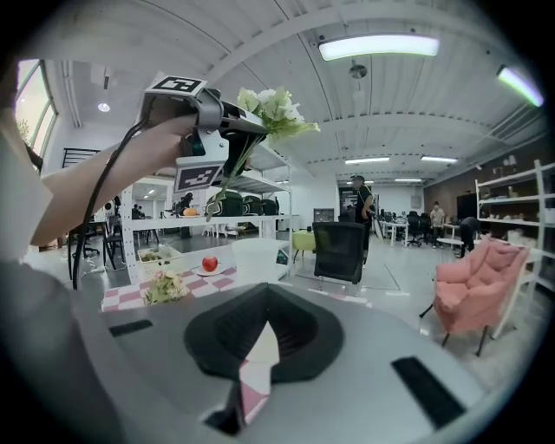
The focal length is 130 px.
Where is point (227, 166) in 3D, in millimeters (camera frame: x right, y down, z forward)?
(-65, -82, 182)

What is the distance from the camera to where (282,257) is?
2.43 meters

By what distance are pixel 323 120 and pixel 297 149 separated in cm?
130.6

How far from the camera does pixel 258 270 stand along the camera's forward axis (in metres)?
0.18

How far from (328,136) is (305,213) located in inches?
123.93

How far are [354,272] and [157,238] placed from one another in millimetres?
4603

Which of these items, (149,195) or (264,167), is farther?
(149,195)

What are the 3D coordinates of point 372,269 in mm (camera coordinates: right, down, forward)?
(1975, 943, 2084)

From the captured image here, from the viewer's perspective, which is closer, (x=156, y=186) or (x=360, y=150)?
(x=360, y=150)

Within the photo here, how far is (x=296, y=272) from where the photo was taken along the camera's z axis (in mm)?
2330

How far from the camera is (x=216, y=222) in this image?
35.86 inches

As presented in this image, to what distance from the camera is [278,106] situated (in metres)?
0.18

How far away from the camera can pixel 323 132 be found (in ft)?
7.50

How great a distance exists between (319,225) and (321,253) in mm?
312

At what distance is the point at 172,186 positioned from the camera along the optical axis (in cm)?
498.6

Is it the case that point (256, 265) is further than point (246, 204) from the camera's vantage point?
No

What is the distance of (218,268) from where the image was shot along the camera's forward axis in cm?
64.1

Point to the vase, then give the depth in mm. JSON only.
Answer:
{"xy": [257, 261], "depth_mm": 182}
